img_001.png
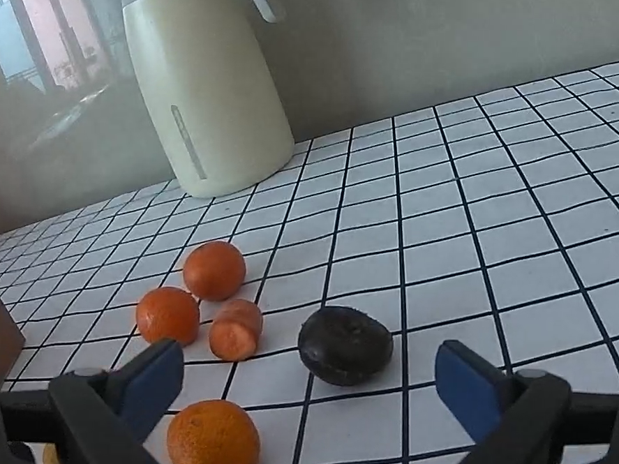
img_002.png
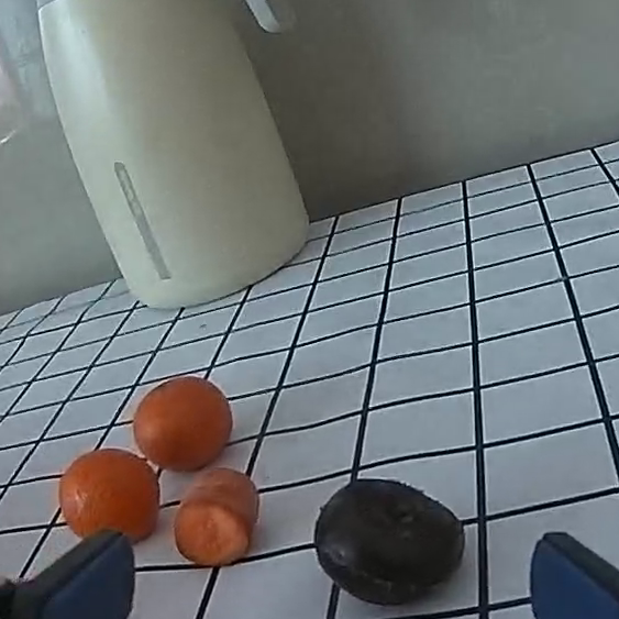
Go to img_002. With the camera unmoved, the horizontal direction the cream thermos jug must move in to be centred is right.
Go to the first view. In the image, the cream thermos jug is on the left.
